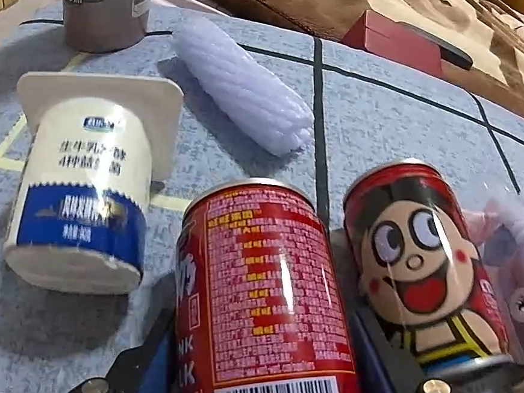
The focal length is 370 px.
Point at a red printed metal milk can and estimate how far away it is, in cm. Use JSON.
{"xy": [267, 329], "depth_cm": 8.2}
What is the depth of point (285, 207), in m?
0.104
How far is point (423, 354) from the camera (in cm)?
9.6
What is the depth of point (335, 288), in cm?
9.8
